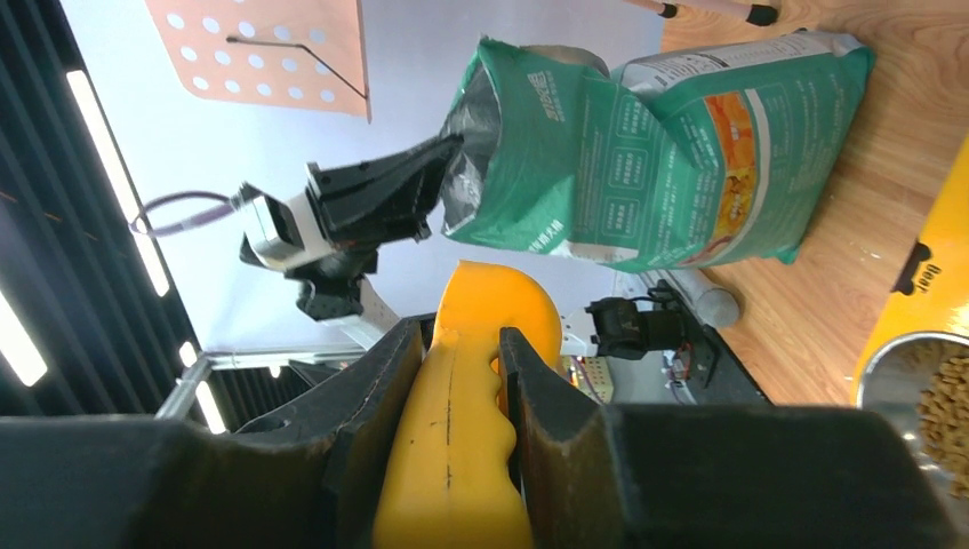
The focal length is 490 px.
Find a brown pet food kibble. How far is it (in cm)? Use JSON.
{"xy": [943, 403], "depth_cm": 33.8}
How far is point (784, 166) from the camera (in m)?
0.388
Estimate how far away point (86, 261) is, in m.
2.278
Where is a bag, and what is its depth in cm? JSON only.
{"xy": [650, 168], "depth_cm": 38.0}
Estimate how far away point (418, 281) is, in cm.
103.0
